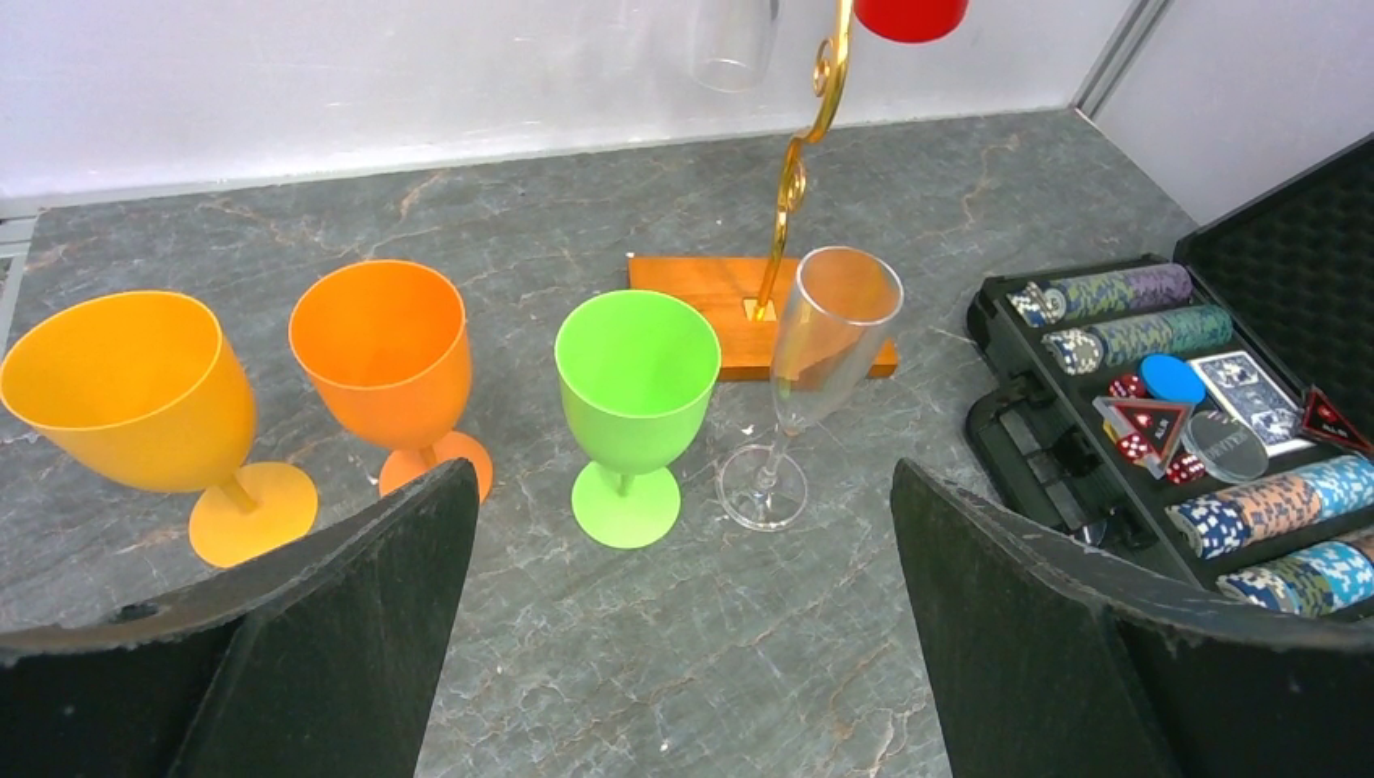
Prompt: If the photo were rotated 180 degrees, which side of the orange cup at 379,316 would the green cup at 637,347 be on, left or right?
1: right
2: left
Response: 2

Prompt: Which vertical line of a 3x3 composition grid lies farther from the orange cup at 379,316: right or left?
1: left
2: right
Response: 2

